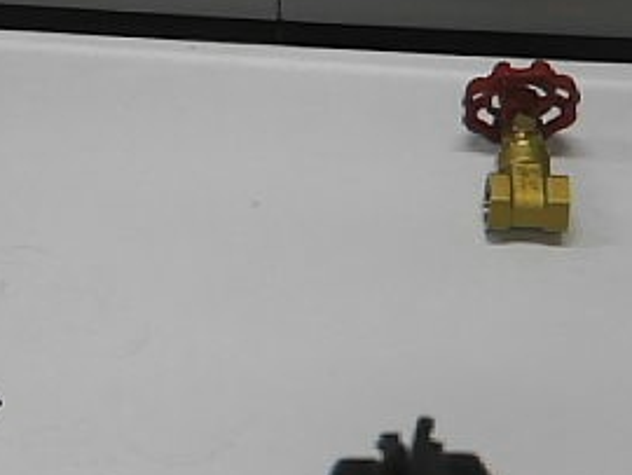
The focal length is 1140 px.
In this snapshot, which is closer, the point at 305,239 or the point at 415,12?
the point at 305,239

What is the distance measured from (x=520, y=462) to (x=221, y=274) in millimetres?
143

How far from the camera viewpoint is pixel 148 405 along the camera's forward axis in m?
0.416

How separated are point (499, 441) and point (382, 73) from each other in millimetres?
220

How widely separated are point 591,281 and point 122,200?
7.83 inches

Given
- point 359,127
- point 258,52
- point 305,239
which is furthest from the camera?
point 258,52

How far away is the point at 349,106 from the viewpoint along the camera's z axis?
54.2 centimetres

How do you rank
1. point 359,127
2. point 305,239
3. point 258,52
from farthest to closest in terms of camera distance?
point 258,52
point 359,127
point 305,239

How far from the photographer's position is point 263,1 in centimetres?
56.6

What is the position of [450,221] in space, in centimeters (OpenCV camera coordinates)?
(5.7, -0.7, 48.7)

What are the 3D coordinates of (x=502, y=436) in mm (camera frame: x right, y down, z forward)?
(67, 71, 407)

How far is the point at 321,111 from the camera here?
539 millimetres

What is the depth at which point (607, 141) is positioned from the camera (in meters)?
0.525

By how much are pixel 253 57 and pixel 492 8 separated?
0.390ft

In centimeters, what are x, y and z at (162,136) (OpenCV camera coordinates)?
(-6.8, -4.5, 52.4)

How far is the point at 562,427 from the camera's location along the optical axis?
0.410 meters

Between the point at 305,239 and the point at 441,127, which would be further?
the point at 441,127

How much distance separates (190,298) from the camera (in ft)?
1.488

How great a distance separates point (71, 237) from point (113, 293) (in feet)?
0.122

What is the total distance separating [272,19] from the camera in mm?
574

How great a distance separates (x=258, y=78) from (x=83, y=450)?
0.725 ft

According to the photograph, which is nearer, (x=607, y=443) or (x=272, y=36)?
(x=607, y=443)

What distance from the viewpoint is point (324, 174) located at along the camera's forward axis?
507 millimetres
